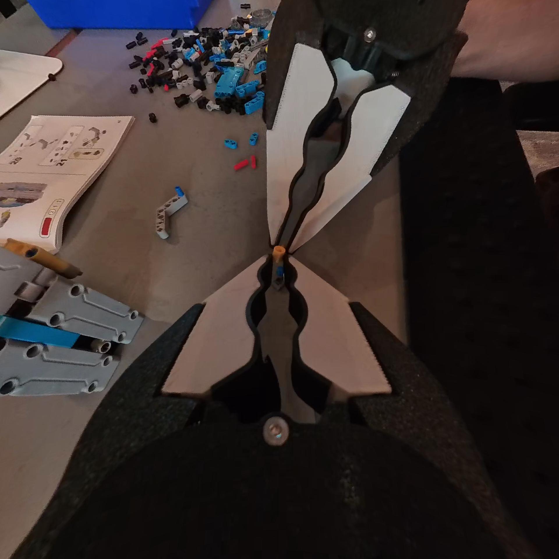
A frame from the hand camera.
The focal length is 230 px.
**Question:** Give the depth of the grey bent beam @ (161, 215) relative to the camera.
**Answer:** Roughly 20.7 cm.

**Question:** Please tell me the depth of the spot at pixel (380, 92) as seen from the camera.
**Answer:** Roughly 12.0 cm.

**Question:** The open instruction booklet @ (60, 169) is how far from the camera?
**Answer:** Roughly 24.2 cm.

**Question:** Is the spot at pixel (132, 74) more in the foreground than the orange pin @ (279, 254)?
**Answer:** Nope.

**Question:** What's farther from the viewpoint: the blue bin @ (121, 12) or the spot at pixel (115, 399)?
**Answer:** The blue bin @ (121, 12).

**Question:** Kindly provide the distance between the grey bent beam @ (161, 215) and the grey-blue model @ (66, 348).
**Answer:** Roughly 12.4 cm.

